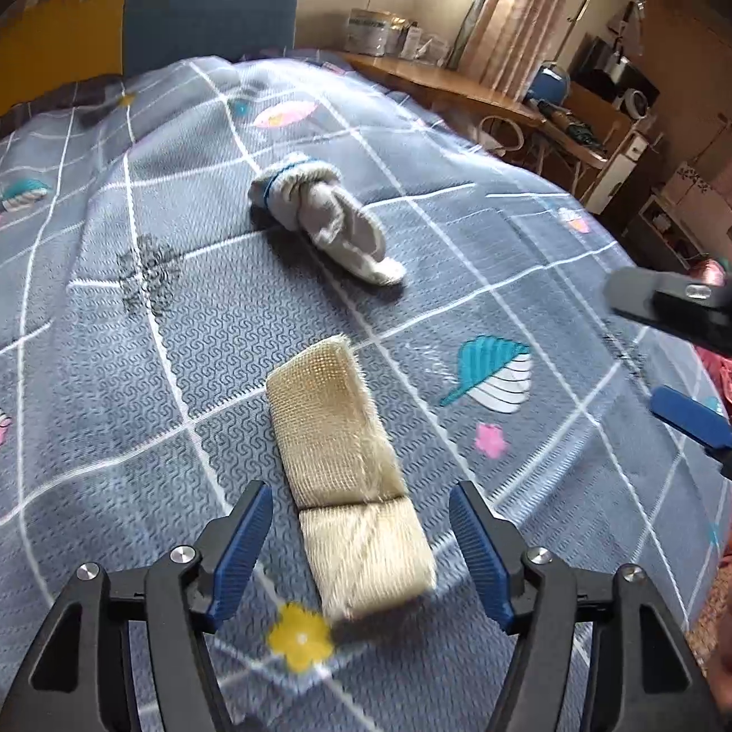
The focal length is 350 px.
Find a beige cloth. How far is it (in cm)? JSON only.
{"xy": [369, 552], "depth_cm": 11.4}
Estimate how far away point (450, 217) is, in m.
0.256
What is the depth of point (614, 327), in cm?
25.3
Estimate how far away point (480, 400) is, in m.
0.180
